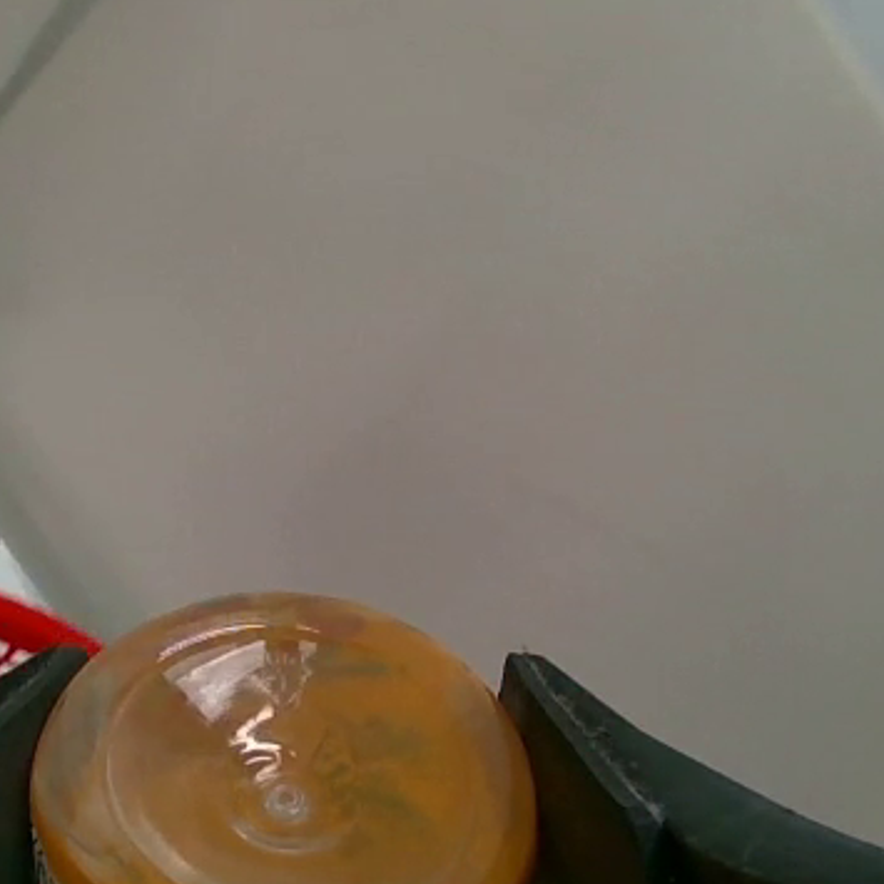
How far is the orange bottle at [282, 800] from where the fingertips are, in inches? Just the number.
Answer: 1.7
